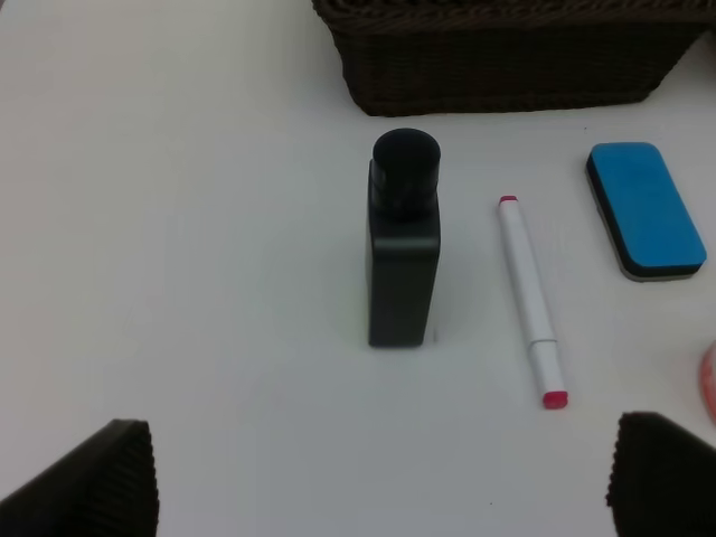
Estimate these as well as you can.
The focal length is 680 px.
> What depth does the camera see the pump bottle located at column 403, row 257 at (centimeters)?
33.3
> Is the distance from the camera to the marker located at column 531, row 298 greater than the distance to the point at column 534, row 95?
No
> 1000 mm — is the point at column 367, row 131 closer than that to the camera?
Yes
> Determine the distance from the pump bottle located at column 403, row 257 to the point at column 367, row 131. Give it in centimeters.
21.5
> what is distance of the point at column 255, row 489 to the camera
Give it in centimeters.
36.2
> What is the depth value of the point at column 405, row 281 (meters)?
0.349
